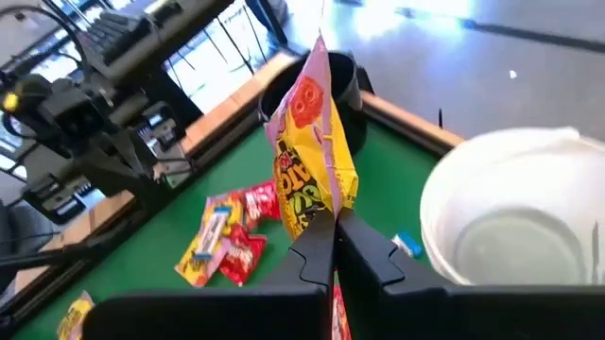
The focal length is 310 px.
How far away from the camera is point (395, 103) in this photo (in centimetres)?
171.8

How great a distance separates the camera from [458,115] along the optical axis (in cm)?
149.9

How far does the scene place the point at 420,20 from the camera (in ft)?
6.850

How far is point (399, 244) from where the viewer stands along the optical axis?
356mm

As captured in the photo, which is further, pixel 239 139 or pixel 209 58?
pixel 209 58

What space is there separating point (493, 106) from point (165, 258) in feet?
5.006

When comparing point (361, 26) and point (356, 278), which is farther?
point (361, 26)

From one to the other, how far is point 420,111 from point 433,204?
1467mm

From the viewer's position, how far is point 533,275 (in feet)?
0.938

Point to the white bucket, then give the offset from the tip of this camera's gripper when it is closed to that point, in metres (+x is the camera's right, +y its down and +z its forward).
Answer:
[515,212], offset (0.208, 0.025, 0.212)

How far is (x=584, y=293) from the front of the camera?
3.5 centimetres

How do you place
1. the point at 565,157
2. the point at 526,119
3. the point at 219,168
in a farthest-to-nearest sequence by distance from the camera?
the point at 526,119, the point at 219,168, the point at 565,157

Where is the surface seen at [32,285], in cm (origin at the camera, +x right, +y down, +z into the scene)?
(-52.1, 21.7, 57.6)

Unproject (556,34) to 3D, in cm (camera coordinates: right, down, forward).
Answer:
(127.0, -70.1, 156.0)

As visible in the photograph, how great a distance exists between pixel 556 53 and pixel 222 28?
2.589 meters

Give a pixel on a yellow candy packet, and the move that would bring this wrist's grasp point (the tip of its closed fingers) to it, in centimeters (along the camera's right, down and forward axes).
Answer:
[312,152], offset (-0.9, -2.5, -0.2)

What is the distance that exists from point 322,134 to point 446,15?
7.663ft

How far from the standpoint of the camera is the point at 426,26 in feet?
6.607

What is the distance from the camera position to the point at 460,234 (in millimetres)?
326
